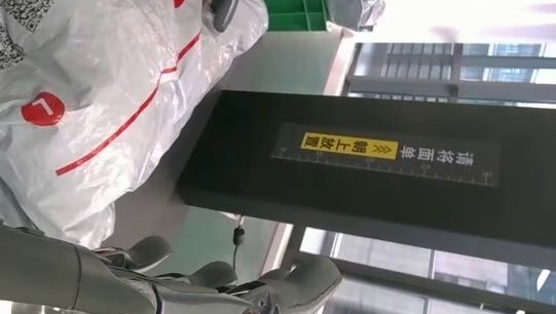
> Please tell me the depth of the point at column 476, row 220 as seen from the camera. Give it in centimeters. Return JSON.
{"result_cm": 36.3}
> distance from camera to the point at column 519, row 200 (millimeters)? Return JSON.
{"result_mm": 365}
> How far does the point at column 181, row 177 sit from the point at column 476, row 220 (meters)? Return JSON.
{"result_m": 0.264}
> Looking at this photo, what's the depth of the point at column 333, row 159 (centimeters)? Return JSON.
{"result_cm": 41.9}
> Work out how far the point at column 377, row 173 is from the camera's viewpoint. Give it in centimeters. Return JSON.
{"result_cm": 40.1}
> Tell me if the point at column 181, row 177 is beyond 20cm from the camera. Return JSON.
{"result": true}
